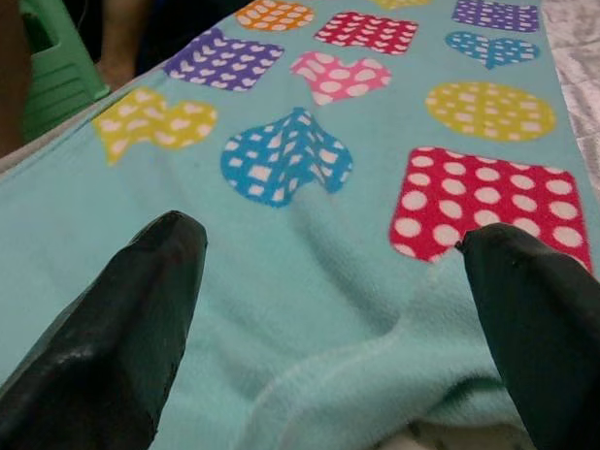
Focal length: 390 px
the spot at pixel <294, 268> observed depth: 257 mm.
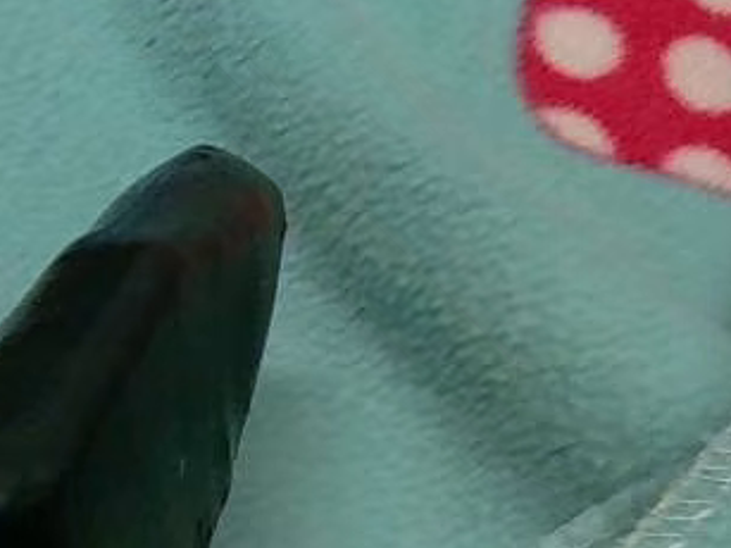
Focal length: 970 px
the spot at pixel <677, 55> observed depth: 191 mm.
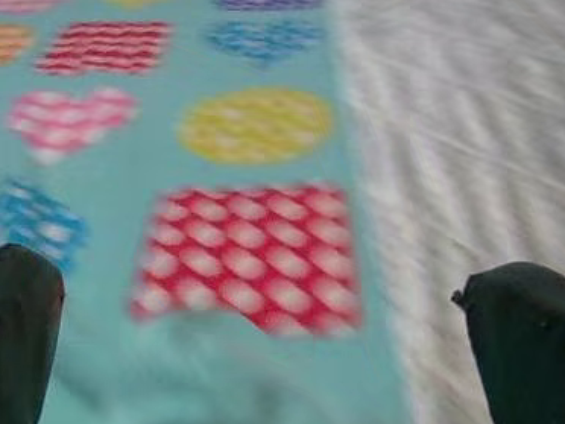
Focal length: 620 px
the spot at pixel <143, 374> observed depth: 259 mm.
